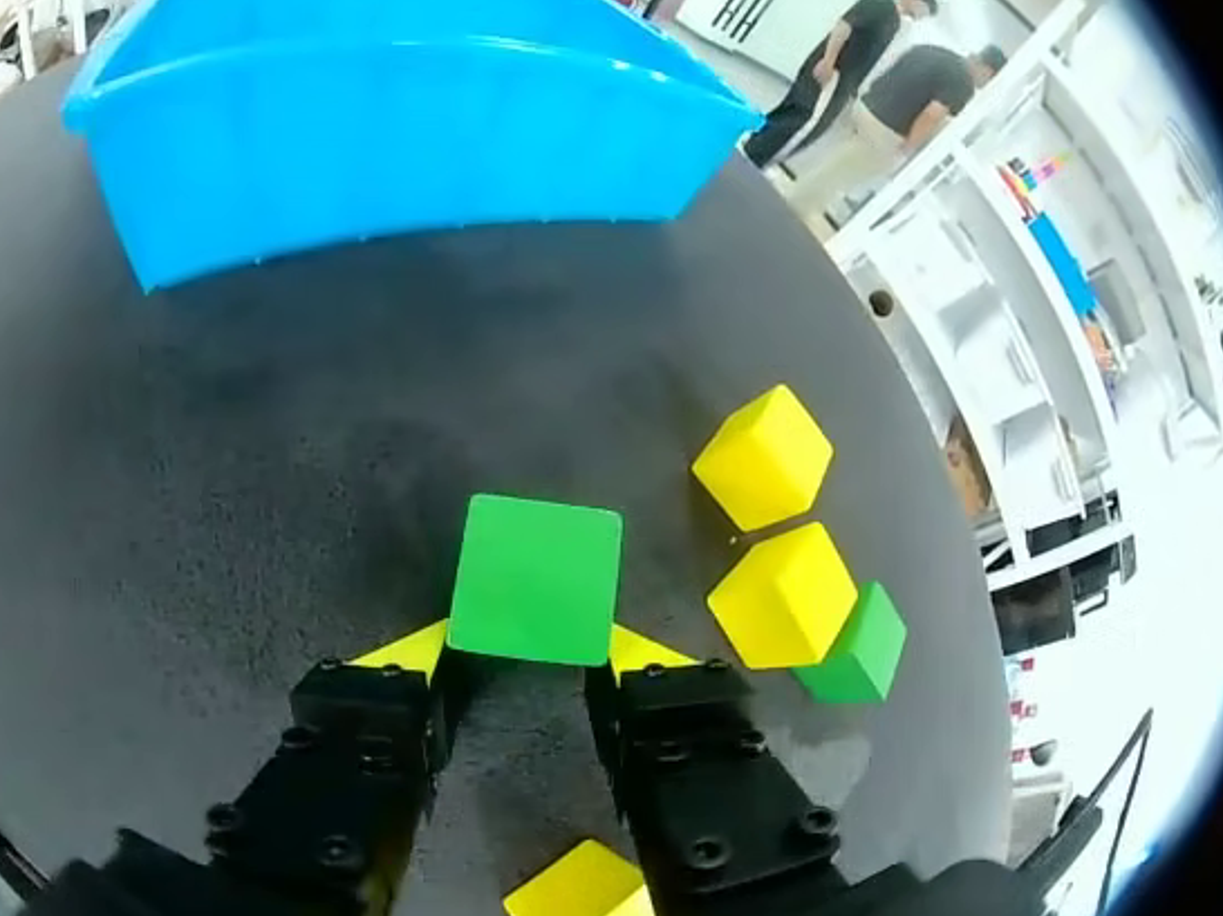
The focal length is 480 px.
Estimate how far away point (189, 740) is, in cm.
6.5
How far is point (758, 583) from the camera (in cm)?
11.1
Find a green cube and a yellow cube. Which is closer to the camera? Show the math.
Green cube: pixel (538, 572), depth ≈ 8.3 cm
Yellow cube: pixel (782, 603), depth ≈ 10.3 cm
Comparison: 8.3 < 10.3
Closer: green cube
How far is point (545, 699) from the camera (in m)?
0.099
